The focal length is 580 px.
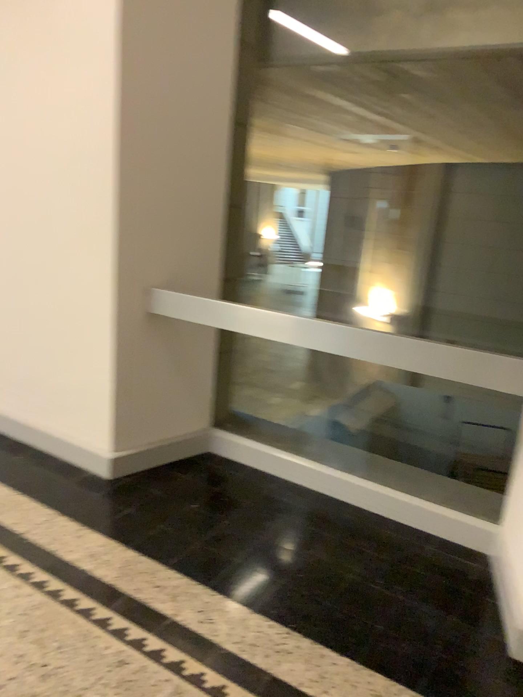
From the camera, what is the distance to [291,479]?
9.71 ft

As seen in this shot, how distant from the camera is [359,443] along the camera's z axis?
3.24 metres

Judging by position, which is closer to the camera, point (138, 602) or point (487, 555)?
point (138, 602)

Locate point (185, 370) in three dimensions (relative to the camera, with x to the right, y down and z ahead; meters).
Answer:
(-0.41, 0.13, 3.08)

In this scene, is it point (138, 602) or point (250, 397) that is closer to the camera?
point (138, 602)

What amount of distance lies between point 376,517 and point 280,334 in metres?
1.00

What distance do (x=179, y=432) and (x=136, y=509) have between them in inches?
23.3

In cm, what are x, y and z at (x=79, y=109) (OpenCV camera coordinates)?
(-82, -107, 259)

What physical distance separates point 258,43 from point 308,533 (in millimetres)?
2523

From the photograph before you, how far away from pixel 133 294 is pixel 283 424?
1.18 meters

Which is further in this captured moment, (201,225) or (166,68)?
(201,225)

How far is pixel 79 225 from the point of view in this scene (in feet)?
8.95

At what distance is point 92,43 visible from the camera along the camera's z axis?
2486 millimetres

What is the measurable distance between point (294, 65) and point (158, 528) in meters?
2.60

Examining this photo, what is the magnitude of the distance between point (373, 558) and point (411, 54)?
243 cm

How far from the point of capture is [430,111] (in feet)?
13.5

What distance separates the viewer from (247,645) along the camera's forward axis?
1896 mm

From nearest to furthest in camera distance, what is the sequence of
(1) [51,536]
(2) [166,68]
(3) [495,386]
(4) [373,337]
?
(3) [495,386] → (4) [373,337] → (1) [51,536] → (2) [166,68]

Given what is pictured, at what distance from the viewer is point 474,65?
3.05 meters

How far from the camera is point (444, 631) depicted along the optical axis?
202 centimetres

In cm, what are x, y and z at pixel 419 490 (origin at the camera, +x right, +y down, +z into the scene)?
(74, 68, 274)

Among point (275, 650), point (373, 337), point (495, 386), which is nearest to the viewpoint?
point (275, 650)

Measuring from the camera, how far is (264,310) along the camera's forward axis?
253 cm
